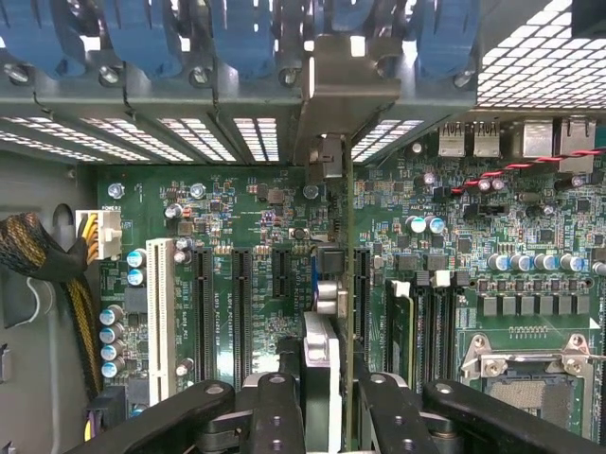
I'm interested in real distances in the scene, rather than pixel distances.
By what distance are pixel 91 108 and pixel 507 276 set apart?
206 mm

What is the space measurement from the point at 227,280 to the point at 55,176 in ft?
0.307

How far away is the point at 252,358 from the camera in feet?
0.650

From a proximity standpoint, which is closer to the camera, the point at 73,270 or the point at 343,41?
the point at 343,41

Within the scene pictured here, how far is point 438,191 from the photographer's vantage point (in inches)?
7.82

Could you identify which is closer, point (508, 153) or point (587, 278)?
point (508, 153)

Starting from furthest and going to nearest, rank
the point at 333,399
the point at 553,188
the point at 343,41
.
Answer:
1. the point at 553,188
2. the point at 333,399
3. the point at 343,41

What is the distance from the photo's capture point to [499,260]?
0.652 feet

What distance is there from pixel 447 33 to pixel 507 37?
0.036 meters

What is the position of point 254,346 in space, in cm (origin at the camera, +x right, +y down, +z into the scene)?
(-2.5, 6.1, 19.8)

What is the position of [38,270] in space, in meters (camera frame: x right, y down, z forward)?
(-0.092, 0.014, 0.128)

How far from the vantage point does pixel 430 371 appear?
0.201 meters

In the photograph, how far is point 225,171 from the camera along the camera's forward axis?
0.637ft

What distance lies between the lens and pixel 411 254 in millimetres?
197

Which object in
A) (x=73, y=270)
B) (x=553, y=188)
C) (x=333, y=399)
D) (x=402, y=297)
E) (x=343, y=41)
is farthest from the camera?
(x=553, y=188)

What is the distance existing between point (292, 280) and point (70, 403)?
0.406 ft

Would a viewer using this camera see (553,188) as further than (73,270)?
Yes

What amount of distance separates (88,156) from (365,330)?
156mm

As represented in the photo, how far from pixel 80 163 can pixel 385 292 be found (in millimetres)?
167

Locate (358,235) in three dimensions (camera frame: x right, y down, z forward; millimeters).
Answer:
(30, 2, 198)

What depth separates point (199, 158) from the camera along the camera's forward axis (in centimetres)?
17.0

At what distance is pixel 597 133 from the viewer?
0.627 ft

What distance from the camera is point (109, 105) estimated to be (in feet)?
0.288
